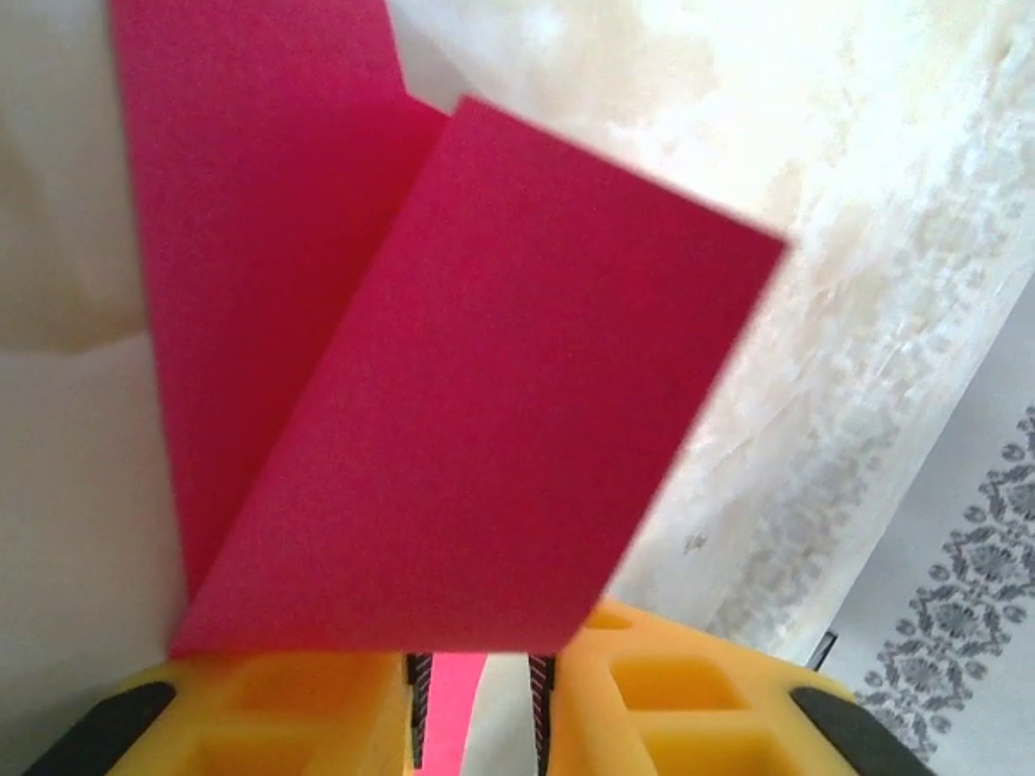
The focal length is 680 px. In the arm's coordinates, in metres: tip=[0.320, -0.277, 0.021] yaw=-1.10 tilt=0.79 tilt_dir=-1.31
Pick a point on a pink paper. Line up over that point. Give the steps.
Pink paper: at (507, 390)
Where the gripper would land: (444, 585)
Gap right in the image ≈ -0.006 m, ignoring height (the point only appears right of the landing spot because of the viewpoint)
Gap up in the image ≈ 0.046 m
Image right, in the arm's axes = (cos(yaw), sin(yaw)) = (cos(-1.10), sin(-1.10)) = (0.454, -0.891)
Image up, in the arm's axes = (-sin(yaw), cos(yaw)) = (0.891, 0.454)
Move = gap right × image right + gap up × image up = -0.006 × (0.454, -0.891) + 0.046 × (0.891, 0.454) = (0.038, 0.026) m
Goal = tip + move = (0.320, -0.277) + (0.038, 0.026) = (0.358, -0.251) m
Distance to move = √(0.038² + 0.026²) = 0.046 m
Lined up before the move (within 0.02 m)? 0.046 ≥ 0.02, so no
